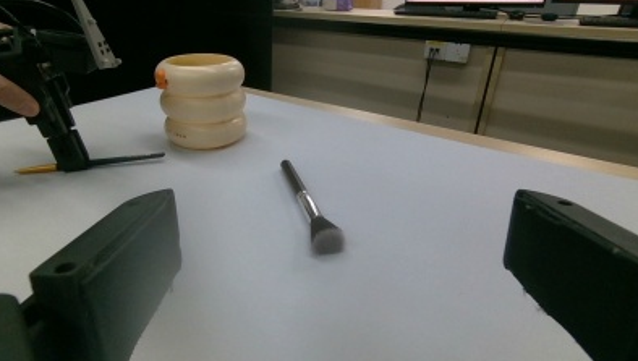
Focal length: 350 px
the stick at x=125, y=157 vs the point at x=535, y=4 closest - the stick at x=125, y=157
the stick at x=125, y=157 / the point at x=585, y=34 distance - 1.38 meters
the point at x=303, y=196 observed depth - 0.32 meters
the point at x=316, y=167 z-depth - 0.39 meters
